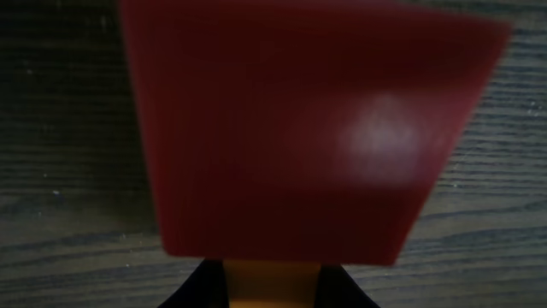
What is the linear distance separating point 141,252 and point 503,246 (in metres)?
0.144

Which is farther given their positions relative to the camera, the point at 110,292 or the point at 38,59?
the point at 110,292

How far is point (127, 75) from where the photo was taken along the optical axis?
2.85 inches

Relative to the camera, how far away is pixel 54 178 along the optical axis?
8.9 cm

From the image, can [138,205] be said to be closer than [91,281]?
Yes

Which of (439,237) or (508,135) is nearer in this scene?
(508,135)

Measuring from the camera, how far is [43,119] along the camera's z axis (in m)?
0.078

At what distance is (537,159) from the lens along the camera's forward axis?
0.087 metres

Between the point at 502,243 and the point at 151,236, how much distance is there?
0.137 meters

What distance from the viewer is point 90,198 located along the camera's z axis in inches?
3.70

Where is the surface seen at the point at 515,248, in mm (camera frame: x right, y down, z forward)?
(99, 38, 110)

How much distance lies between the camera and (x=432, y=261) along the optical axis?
114 mm

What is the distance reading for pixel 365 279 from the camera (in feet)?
0.391

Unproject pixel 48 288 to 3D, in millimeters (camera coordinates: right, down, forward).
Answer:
(-97, 59, 121)

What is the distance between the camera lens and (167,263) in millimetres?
113

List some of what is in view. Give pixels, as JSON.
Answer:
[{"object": "glossy red cube", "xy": [316, 128]}]

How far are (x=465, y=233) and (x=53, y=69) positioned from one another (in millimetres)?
145

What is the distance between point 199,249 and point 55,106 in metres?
0.056
